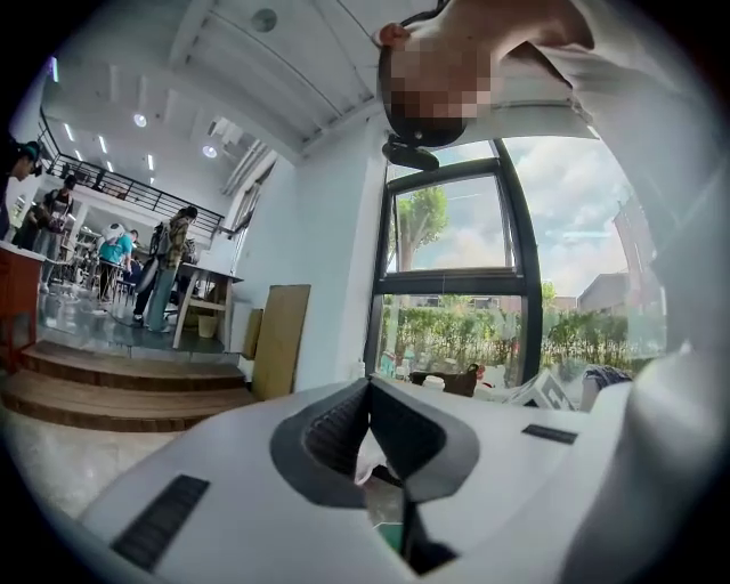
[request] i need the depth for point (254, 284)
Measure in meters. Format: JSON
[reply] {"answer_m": 1.76}
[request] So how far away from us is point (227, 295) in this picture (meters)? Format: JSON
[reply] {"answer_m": 1.41}
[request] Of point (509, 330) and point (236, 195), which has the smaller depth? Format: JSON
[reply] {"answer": "point (509, 330)"}
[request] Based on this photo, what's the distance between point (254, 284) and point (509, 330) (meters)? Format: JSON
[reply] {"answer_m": 2.26}
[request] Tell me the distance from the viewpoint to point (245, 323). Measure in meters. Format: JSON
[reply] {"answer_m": 1.54}
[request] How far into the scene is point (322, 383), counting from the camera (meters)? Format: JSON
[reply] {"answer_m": 0.92}
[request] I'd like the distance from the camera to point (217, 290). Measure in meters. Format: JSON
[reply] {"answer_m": 2.00}
